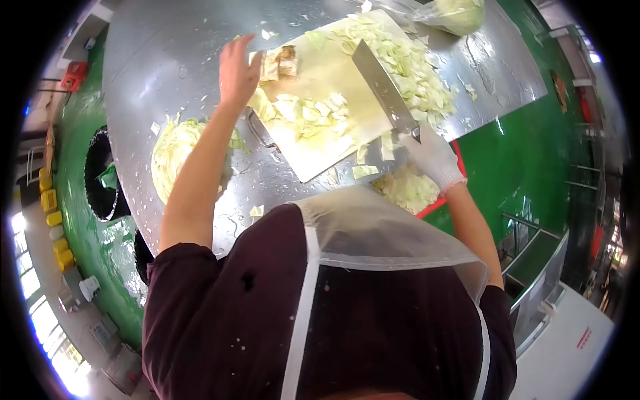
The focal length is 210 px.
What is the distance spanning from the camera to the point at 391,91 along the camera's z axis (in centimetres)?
33.1

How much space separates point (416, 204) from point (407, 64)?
30.28 inches

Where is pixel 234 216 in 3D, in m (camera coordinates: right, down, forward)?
(-0.216, 0.018, 0.454)

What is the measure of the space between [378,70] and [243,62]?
24.5 centimetres

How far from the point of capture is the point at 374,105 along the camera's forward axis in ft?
1.302

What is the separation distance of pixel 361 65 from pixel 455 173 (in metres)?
0.294

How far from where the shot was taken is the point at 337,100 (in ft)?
1.249

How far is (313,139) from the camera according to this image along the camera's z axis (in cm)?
40.7

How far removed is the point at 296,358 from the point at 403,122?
0.415 metres

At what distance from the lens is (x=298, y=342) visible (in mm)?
123

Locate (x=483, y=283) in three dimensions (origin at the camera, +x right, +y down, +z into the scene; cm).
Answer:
(17.5, 8.3, 16.5)

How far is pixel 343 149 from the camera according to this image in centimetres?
41.8

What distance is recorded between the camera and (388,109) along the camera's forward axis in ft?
1.252

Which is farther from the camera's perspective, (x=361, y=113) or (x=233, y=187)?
(x=233, y=187)

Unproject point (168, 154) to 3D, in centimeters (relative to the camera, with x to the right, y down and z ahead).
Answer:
(-37.3, -12.9, 36.9)

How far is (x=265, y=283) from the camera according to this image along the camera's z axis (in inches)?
6.35

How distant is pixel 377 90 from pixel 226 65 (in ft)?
0.985

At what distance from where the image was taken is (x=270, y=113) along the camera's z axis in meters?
0.387

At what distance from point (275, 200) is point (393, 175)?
2.285 feet
